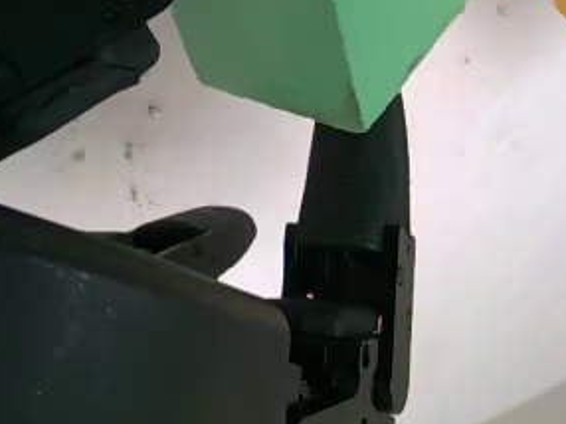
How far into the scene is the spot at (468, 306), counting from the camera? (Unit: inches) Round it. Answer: 21 in
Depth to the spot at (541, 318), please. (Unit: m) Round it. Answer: 0.61 m
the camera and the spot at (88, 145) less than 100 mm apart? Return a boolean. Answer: false
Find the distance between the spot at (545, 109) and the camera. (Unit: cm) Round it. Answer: 39 cm
